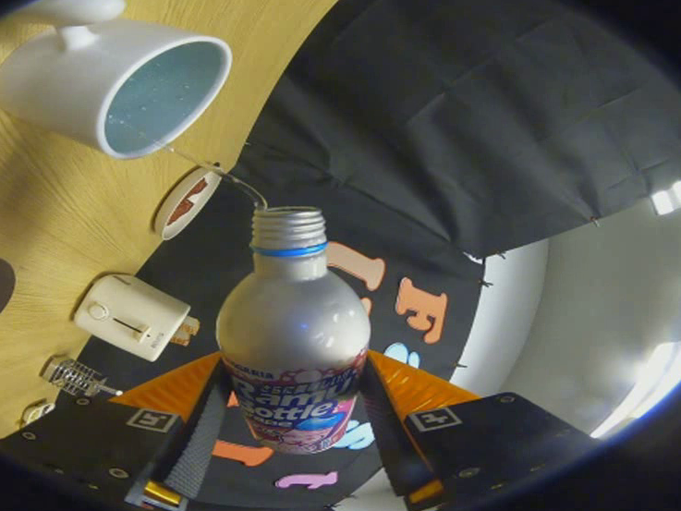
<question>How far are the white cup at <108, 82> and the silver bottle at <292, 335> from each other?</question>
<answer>109 millimetres.</answer>
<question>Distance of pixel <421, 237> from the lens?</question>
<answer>1120 millimetres.</answer>
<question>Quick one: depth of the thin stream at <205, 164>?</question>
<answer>495 millimetres.</answer>
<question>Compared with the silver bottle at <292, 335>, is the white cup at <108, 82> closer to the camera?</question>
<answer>Yes.</answer>
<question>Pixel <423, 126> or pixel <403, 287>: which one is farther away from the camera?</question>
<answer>Pixel <403, 287>.</answer>
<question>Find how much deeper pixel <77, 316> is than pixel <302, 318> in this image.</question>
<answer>217 millimetres.</answer>
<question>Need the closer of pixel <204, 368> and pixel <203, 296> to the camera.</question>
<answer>Pixel <204, 368>.</answer>
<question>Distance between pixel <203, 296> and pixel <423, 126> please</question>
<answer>769 millimetres.</answer>
